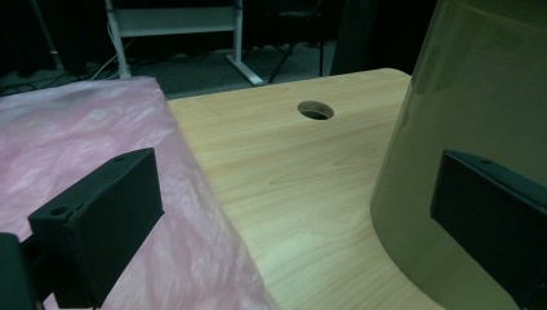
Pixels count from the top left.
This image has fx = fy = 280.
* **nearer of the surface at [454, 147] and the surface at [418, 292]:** the surface at [454, 147]
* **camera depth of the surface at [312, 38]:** 94 inches
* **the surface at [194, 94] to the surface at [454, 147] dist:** 64 inches
